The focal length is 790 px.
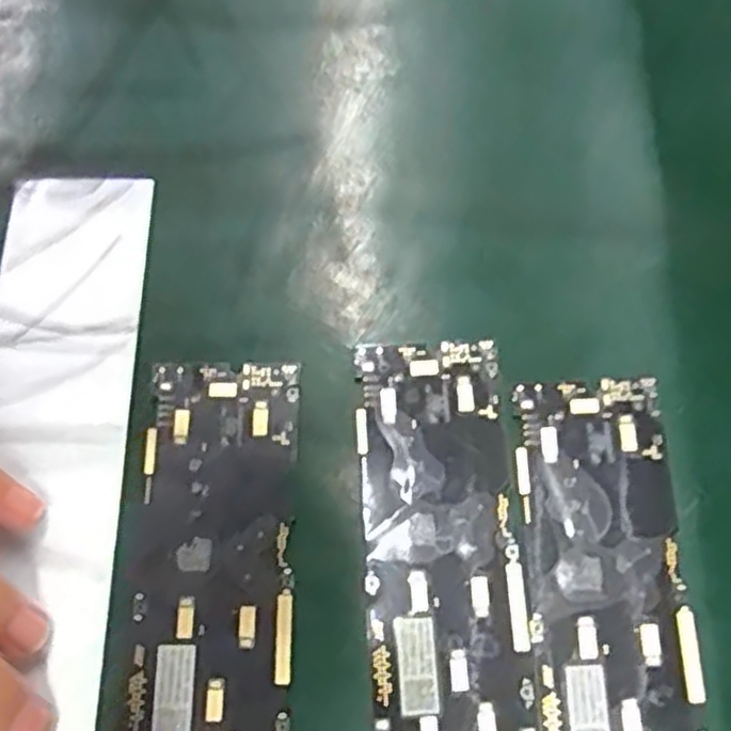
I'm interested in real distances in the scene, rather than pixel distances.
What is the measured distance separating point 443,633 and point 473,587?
1.5 centimetres

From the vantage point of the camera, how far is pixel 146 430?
0.795 feet

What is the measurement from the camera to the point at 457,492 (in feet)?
0.765

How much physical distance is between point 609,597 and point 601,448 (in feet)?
0.144

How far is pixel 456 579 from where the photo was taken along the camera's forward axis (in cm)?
22.3

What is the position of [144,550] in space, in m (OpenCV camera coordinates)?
(-0.063, 0.054, 0.229)

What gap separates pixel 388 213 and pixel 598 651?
10.09 inches

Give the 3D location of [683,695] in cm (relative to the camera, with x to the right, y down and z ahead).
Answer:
(8.7, 9.0, 20.8)

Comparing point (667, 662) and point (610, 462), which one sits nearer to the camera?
point (667, 662)

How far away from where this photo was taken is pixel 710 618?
21.7 centimetres

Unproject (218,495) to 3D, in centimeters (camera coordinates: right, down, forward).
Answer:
(-4.3, 3.9, 23.4)

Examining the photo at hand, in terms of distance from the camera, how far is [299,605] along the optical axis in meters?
0.223

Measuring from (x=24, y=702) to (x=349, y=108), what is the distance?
30.5cm

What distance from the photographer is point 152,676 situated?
216mm

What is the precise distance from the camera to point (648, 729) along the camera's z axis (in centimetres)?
20.6

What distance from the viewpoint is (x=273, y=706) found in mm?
213

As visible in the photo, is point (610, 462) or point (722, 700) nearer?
point (722, 700)

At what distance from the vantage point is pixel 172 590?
0.736 feet

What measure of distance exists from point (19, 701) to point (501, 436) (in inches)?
5.92
